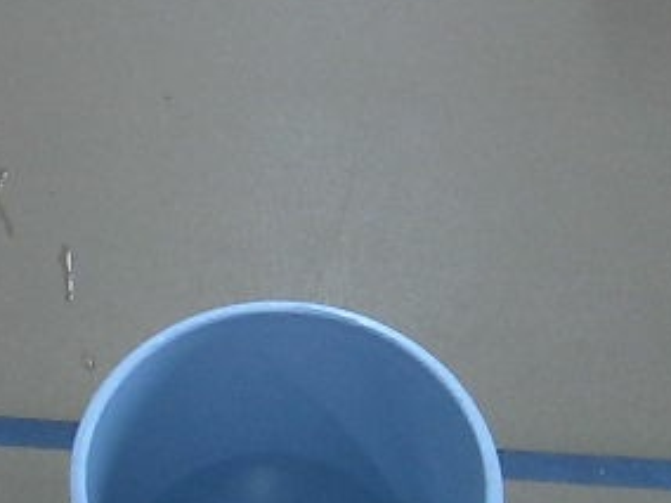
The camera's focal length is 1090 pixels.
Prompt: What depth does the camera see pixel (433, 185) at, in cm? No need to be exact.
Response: 40 cm

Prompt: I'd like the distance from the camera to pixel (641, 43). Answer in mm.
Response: 464 mm

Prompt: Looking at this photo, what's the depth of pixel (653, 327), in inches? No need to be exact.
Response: 14 in

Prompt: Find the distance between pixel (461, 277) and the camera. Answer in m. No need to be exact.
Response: 0.37 m

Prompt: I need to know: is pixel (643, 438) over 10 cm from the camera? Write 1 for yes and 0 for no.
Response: 1

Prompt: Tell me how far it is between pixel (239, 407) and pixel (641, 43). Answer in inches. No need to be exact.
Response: 11 in

